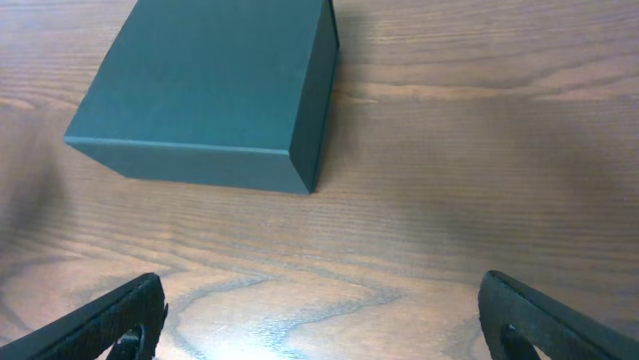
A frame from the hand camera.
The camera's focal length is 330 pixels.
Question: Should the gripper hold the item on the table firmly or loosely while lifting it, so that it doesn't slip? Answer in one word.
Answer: Firmly

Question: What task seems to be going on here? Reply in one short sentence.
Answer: The gripper seems to be approaching an item on the table, perhaps to pick it up.

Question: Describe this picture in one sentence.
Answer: A dark teal box-shaped object sits on a wood-grain surface, with two dark gripper fingers showing at the bottom corners.

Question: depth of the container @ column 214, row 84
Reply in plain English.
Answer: 25.8 centimeters, roughly.

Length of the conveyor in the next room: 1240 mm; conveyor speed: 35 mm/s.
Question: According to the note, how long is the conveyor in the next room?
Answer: 1240 mm long

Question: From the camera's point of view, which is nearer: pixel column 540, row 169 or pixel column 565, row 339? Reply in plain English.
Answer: Pixel column 565, row 339, it seems.

